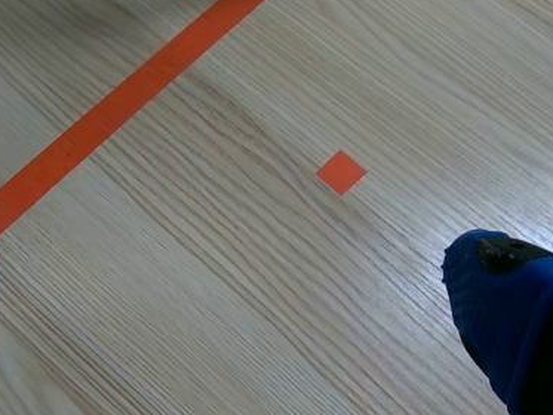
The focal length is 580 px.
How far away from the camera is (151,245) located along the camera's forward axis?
0.981 ft

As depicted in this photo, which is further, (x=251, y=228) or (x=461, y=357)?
(x=251, y=228)

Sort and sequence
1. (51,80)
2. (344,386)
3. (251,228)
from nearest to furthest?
(344,386), (251,228), (51,80)

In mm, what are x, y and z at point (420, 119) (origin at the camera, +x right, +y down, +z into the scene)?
(81, -49, 329)

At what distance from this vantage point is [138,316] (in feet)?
0.94

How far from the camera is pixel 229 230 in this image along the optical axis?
30.3 centimetres

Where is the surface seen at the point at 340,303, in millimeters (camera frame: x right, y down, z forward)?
(32, 48, 290)

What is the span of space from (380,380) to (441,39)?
0.20 m

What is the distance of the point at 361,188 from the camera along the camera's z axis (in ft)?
1.02

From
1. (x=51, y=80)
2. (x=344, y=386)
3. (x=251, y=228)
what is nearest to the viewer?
(x=344, y=386)

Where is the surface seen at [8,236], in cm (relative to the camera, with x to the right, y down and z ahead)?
(-14.0, 1.5, 30.0)

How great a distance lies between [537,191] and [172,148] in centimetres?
19.9

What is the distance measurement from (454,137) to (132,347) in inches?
8.07

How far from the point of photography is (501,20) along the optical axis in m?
0.35

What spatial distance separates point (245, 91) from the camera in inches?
13.14

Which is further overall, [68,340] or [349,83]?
[349,83]

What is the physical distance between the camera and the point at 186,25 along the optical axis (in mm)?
349

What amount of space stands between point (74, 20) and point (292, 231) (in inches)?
7.30

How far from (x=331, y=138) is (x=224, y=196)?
6.8 cm

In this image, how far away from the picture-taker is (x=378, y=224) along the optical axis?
305 millimetres

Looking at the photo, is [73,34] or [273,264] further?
[73,34]

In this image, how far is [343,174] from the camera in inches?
12.41

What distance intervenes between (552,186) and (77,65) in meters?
0.27
